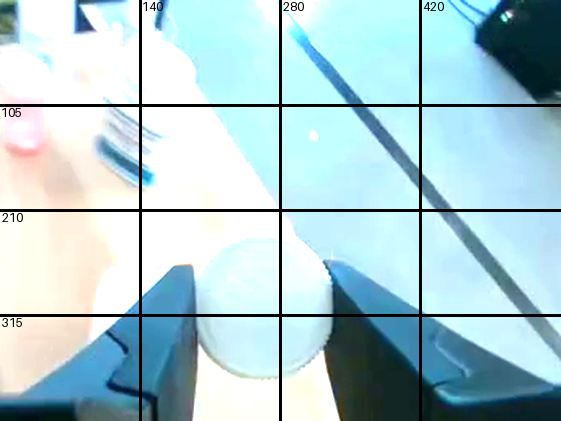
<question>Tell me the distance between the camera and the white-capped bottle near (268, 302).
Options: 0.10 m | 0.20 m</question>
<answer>0.10 m</answer>
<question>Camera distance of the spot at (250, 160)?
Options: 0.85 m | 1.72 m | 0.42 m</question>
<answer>1.72 m</answer>
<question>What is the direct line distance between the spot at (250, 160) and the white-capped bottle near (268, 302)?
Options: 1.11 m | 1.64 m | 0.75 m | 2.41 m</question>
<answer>1.64 m</answer>
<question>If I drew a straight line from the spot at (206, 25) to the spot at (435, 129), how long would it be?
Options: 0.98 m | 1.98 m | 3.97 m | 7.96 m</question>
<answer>0.98 m</answer>
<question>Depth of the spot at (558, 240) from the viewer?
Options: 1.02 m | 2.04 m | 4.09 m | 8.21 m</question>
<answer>2.04 m</answer>
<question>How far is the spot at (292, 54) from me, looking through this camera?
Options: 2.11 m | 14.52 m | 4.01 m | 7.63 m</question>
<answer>2.11 m</answer>
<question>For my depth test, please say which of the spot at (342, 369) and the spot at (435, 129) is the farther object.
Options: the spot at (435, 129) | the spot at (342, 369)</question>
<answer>the spot at (435, 129)</answer>
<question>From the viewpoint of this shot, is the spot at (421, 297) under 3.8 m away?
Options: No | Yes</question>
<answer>Yes</answer>
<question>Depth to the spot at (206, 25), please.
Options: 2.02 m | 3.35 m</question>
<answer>2.02 m</answer>
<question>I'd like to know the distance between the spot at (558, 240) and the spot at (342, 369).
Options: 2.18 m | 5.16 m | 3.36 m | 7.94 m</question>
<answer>2.18 m</answer>
